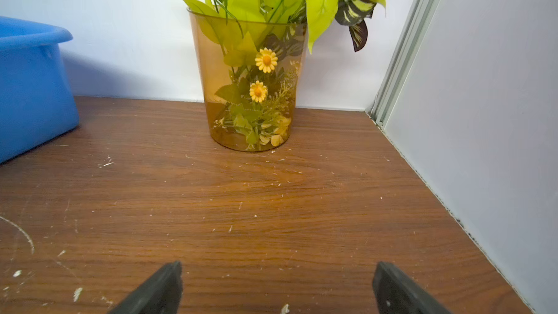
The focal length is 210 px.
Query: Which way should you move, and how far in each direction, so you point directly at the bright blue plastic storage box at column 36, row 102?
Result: 31.0 centimetres to the left, then 2.7 centimetres up
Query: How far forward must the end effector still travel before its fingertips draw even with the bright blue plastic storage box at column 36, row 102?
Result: 20.6 centimetres
